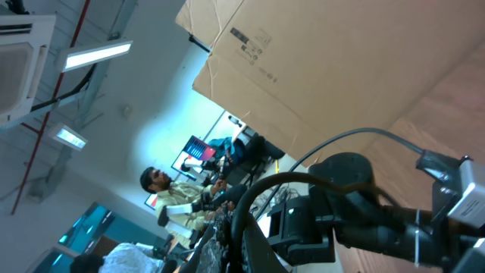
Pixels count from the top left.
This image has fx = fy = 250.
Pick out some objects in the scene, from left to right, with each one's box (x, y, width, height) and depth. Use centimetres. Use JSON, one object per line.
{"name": "white air conditioner", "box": [0, 15, 55, 110], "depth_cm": 169.3}
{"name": "fluorescent ceiling light", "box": [49, 123, 38, 28], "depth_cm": 323.2}
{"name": "fluorescent ceiling light", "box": [57, 39, 76, 33], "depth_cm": 236.2}
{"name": "computer monitor", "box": [171, 136, 45, 44], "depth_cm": 313.7}
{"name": "brown cardboard box", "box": [177, 0, 308, 158], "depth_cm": 83.1}

